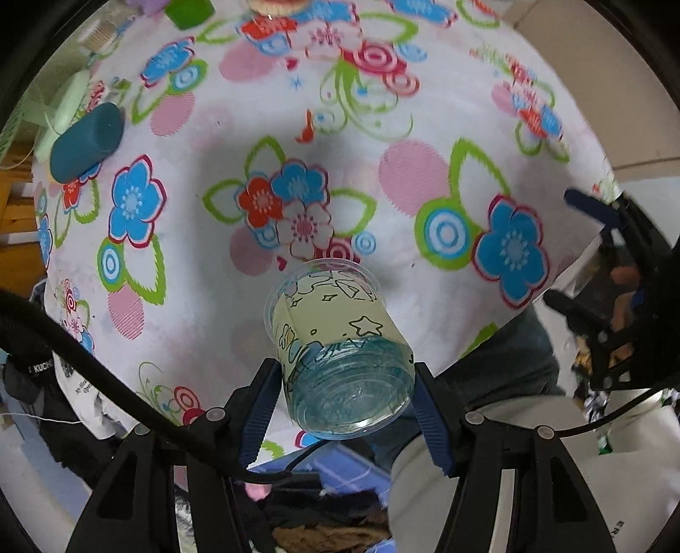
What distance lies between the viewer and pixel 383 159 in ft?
0.573

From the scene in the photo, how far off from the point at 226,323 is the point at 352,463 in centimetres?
59.1

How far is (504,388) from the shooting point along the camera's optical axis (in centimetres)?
33.8

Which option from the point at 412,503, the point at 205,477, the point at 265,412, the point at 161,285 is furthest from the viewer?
the point at 412,503

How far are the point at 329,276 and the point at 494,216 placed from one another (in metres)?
0.149

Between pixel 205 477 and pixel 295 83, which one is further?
pixel 295 83

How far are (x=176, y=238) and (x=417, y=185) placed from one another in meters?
0.199

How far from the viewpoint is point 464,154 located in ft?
0.566

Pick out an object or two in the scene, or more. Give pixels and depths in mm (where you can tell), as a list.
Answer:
- clear plastic cup [340,340]
- flowered tablecloth [425,106]: 165 mm

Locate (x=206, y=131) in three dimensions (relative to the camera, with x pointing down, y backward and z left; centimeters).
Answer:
(-14.1, -16.8, 11.6)

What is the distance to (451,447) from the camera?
2.61 inches

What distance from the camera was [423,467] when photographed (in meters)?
0.306

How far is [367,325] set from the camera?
102 millimetres

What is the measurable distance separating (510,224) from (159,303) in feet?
1.030

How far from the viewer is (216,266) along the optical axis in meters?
0.188

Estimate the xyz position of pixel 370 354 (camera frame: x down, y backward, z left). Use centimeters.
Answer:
(2.1, -9.5, -1.0)

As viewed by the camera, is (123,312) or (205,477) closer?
(205,477)

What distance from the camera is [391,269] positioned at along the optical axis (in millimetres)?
189
